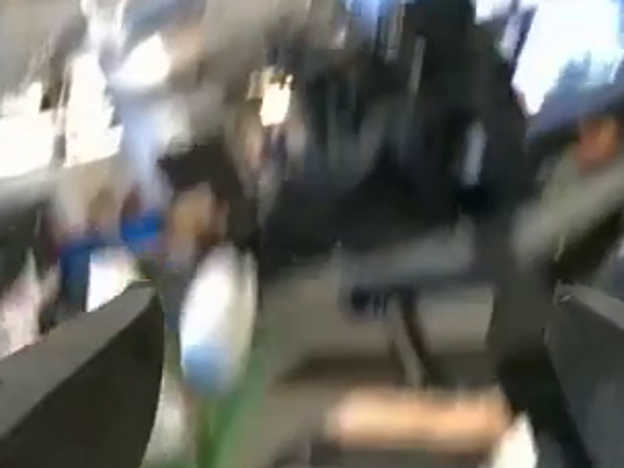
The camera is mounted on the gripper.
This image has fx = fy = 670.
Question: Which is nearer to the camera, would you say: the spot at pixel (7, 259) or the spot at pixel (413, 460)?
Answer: the spot at pixel (413, 460)

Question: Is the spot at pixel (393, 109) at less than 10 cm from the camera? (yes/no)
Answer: no

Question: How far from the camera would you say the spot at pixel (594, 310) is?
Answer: 9.4 cm

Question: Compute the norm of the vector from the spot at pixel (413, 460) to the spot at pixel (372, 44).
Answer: 49.1 cm

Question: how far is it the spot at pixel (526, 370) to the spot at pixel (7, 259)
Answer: 320.0 cm

